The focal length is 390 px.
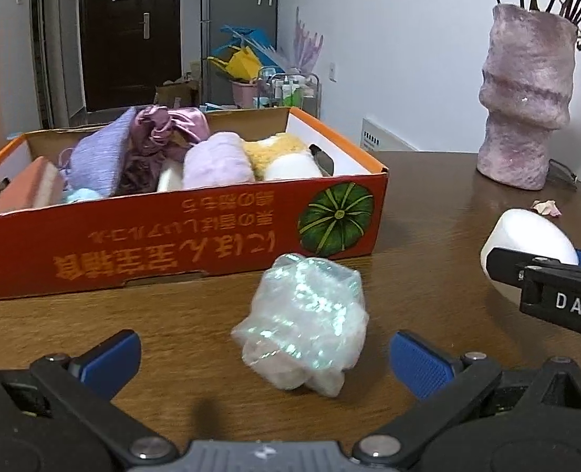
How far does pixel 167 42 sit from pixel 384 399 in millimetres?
4575

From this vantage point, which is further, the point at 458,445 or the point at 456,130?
the point at 456,130

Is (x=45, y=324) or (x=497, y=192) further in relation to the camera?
(x=497, y=192)

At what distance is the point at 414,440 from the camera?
62 millimetres

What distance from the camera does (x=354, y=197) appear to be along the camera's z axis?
0.27 metres

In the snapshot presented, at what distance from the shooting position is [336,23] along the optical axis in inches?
61.37

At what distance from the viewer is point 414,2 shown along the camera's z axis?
0.97 meters

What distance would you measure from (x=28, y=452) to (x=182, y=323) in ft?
0.60

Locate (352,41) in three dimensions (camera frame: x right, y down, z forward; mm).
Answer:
(257, -774, 1422)

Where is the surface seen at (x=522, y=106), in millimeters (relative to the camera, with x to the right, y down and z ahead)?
(288, -157, 404)

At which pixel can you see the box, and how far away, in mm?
(164,248), 245 mm

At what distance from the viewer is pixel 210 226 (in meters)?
0.25

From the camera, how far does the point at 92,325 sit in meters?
0.22

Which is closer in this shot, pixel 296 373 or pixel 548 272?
pixel 548 272

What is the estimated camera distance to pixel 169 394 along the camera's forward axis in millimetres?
181

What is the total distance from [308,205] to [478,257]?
16.2cm

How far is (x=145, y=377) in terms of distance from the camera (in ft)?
0.62

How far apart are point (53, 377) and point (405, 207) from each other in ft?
1.18
